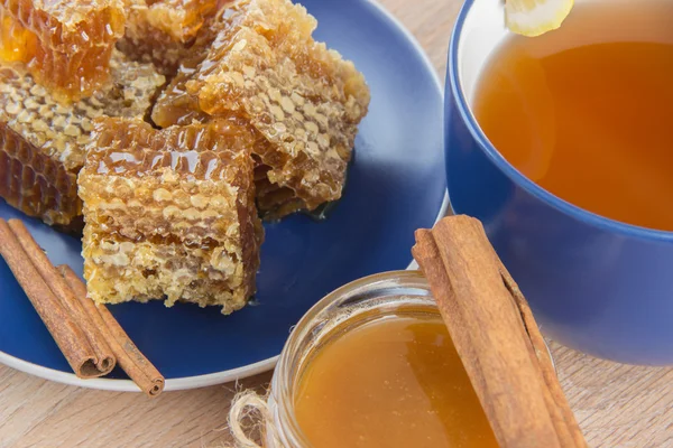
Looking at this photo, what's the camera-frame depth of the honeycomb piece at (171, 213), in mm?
Roughly 348 millimetres from the viewpoint.
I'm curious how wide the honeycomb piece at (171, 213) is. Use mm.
Somewhere near 54 millimetres.
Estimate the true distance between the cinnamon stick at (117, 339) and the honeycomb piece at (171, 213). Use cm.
My estimate is 4.0 centimetres.
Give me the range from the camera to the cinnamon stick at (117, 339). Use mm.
350 millimetres.
